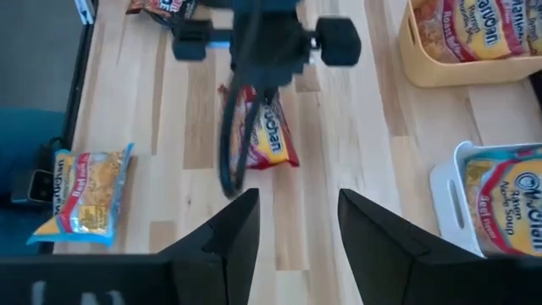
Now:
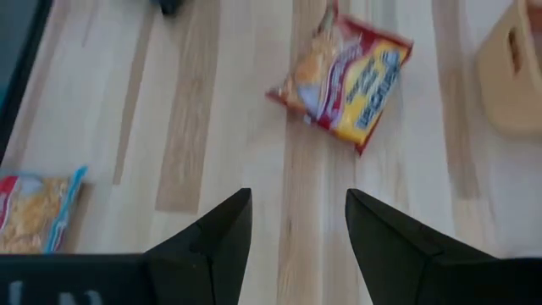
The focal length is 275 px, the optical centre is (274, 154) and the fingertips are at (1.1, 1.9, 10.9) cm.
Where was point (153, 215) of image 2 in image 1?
[182, 173]
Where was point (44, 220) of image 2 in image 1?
[112, 177]
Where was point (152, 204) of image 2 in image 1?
[180, 166]
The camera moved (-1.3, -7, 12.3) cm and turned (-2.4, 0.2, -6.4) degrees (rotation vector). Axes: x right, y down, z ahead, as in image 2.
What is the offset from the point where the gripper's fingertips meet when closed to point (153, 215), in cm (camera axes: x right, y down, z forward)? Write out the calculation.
Match in image 1: (182, 173)
Lens distortion: small
Corrected for the turn = (182, 173) rotated by (2.4, -0.2, 6.4) degrees = (180, 151)
Parallax in y = 151 − 215 = -64 px
Pixels from centre = 151 − 154 = -3 px
Depth = (focal length × move down − pixels from centre × move ahead) ÷ parallax = (275 × (-7) − (-3) × 12.3) ÷ (-64) = (-1925 − (-36.9)) ÷ (-64) = -1888.1 ÷ (-64) = 29.5 cm
Right of the camera = (x − centre x) × depth ÷ focal length = (153 − 274) × 29.5 ÷ 275 = -13.0 cm
Down from the camera = (y − centre y) × depth ÷ focal length = (215 − 154) × 29.5 ÷ 275 = 6.5 cm
Offset = (right, down, depth) − fingertips = (-13.0, 6.5, 29.5) − (1.1, 1.9, 10.9) = (-14.1, 4.6, 18.6) cm
Between the fingers? no
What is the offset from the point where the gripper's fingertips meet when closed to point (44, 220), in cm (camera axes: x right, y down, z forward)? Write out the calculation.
Match in image 1: (112, 177)
Lens distortion: small
Corrected for the turn = (112, 177) rotated by (2.4, -0.2, 6.4) degrees = (110, 147)
Parallax in y = 147 − 220 = -73 px
Pixels from centre = 147 − 154 = -7 px
Depth = (focal length × move down − pixels from centre × move ahead) ÷ parallax = (275 × (-7) − (-7) × 12.3) ÷ (-73) = (-1925 − (-86.1)) ÷ (-73) = -1838.9 ÷ (-73) = 25.2 cm
Right of the camera ≈ -21.4 cm
Down from the camera ≈ 6.2 cm
Offset = (right, down, depth) − fingertips = (-21.4, 6.2, 25.2) − (1.1, 1.9, 10.9) = (-22.5, 4.3, 14.3) cm
Between the fingers? no
